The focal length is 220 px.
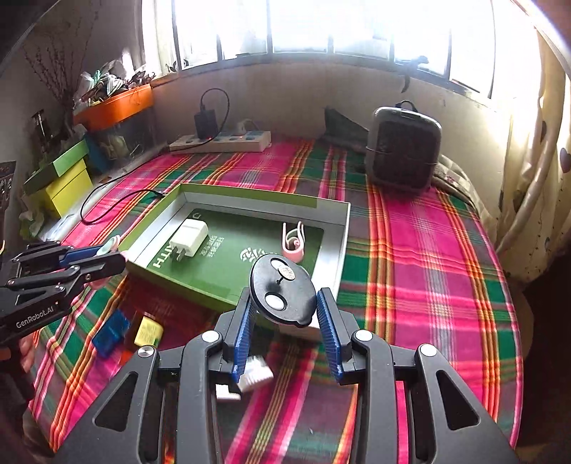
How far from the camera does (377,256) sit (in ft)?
0.763

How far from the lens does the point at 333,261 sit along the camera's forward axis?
0.745ft

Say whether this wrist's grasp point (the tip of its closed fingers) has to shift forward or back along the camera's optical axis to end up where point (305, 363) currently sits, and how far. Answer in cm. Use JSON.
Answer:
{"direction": "forward", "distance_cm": 2.8}

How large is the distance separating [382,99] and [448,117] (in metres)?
0.171

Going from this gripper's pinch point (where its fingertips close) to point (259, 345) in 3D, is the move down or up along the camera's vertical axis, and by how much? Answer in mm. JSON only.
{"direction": "down", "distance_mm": 53}

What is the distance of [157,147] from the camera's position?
55.7 centimetres

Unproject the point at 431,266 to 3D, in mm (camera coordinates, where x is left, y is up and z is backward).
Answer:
(-176, -31, -218)

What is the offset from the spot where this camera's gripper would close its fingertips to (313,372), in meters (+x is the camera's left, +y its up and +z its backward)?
(-0.022, -0.070, -0.022)

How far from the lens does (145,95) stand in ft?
1.463

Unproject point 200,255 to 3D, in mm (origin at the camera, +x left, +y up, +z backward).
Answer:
(97, -18, -241)

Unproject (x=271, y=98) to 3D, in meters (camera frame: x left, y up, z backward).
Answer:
(0.032, 0.343, -0.453)

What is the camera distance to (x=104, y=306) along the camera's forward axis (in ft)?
0.619

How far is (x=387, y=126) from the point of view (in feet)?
0.877

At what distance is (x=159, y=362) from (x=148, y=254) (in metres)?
0.221

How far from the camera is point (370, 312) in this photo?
0.185 metres

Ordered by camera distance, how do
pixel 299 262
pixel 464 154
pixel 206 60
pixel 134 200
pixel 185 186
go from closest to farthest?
pixel 299 262 → pixel 185 186 → pixel 134 200 → pixel 464 154 → pixel 206 60

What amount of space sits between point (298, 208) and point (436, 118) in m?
0.428

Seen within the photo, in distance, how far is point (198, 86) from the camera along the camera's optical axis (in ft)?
1.511

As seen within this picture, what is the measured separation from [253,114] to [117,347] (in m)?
0.552

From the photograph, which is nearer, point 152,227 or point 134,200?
point 152,227

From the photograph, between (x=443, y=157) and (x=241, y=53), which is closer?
(x=443, y=157)

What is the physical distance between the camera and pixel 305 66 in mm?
382

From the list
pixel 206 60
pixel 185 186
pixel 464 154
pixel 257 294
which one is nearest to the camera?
pixel 257 294

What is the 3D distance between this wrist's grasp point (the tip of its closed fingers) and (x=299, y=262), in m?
0.101

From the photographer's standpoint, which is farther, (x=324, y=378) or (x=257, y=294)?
(x=324, y=378)

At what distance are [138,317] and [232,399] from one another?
10.7cm

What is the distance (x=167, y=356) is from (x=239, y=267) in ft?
0.523
